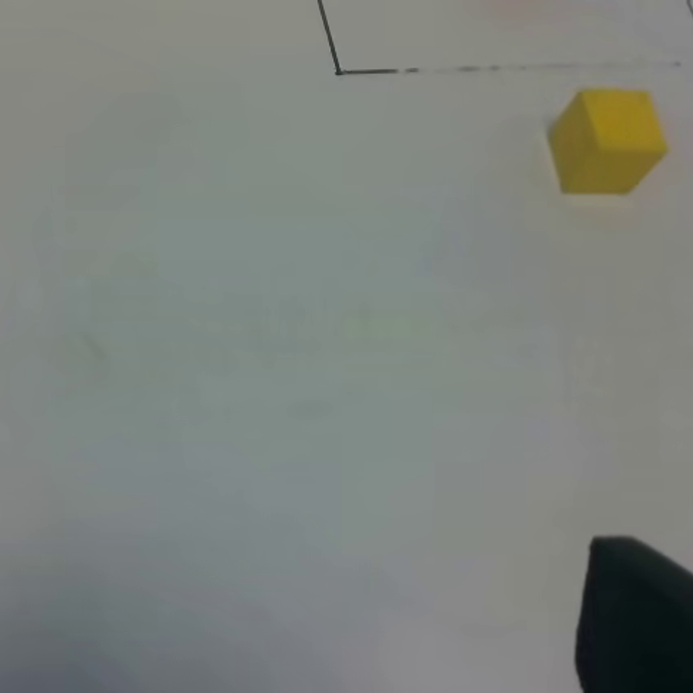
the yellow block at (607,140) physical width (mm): 60
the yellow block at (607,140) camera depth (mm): 450
